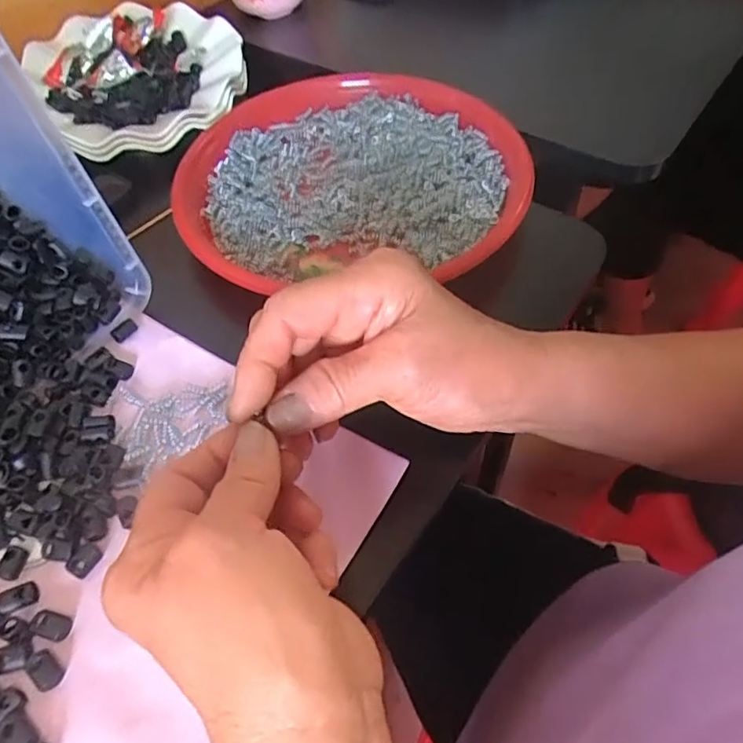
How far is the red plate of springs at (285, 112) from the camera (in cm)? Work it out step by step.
Endpoints: (170, 194), (534, 167)
Physical size: about 25.9 cm
Size in the image = sqrt((534 - 170)^2 + (194 - 167)^2) = 365 px
Focal length: about 590 px
Depth = focal length * physical size / size in the image = 590 * 25.9 / 365 = 41.9 cm
